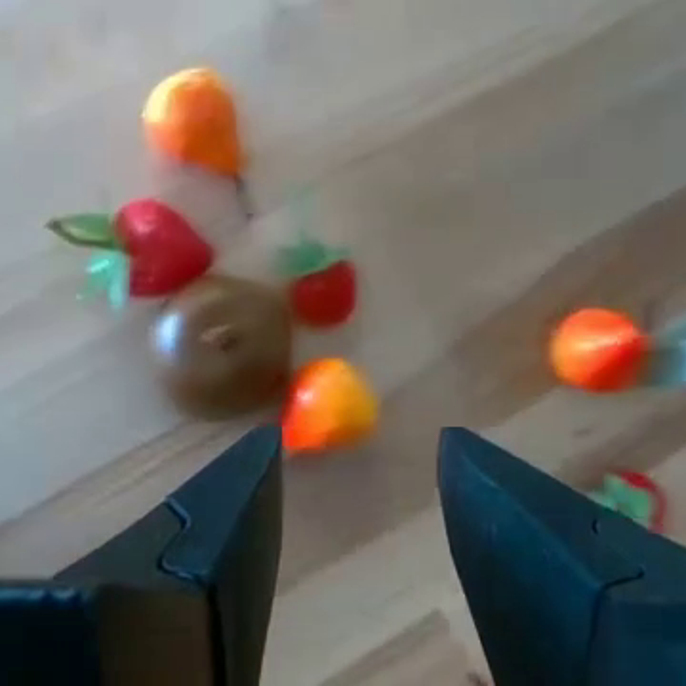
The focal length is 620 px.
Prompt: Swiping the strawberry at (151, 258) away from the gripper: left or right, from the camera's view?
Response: left

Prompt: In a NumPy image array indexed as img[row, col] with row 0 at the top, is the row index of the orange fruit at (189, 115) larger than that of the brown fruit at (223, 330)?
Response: no

